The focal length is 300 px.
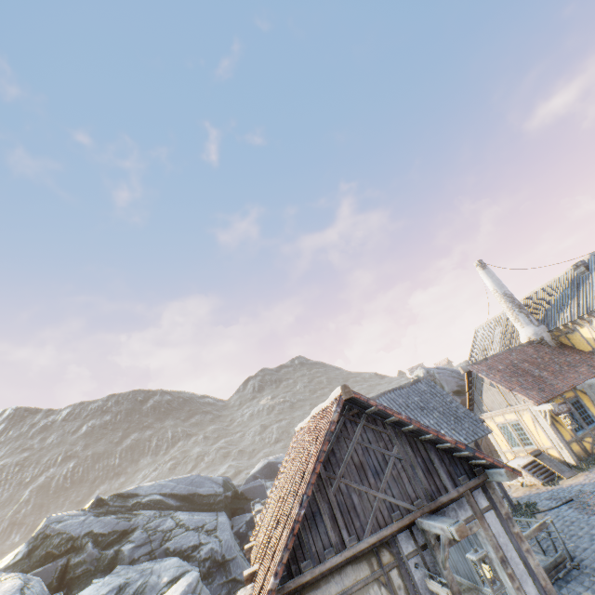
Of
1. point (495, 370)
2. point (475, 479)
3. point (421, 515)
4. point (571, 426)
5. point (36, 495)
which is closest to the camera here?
point (421, 515)

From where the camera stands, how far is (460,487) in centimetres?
689

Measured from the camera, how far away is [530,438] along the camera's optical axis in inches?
596

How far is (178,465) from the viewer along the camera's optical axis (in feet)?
222

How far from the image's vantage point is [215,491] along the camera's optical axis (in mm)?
23094

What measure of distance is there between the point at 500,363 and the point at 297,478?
50.9 ft

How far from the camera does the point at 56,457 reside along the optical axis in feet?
247

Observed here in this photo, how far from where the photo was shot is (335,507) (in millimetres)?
6367

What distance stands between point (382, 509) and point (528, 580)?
11.5ft

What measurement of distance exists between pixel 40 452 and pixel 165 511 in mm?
85568

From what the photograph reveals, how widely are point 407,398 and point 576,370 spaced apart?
9885 millimetres

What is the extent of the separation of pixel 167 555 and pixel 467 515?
17.3m

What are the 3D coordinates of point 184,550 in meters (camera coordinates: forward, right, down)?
(16.83, -6.39, 14.33)

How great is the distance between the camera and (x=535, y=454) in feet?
47.9

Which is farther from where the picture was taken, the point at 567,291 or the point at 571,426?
the point at 567,291

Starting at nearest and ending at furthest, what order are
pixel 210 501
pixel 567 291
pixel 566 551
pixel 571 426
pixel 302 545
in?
pixel 302 545 < pixel 566 551 < pixel 571 426 < pixel 567 291 < pixel 210 501

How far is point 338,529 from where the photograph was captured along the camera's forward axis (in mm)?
6211

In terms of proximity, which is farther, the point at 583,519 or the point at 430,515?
the point at 583,519

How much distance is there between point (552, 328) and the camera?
18.4m

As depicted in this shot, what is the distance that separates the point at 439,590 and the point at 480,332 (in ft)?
83.8

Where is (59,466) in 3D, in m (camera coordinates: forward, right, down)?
(72.94, -58.46, 41.37)

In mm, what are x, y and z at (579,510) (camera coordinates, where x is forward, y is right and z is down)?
(10273, 9744, 7368)
